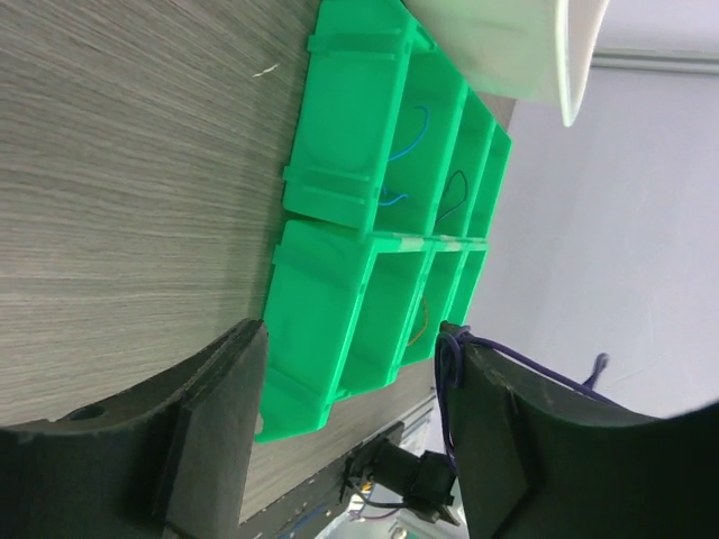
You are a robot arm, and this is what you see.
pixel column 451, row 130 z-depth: 36.5 centimeters
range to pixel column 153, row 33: 20.9 centimeters
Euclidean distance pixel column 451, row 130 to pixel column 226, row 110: 18.8 centimeters
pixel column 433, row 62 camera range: 36.4 centimeters
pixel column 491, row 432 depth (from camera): 8.5 centimeters
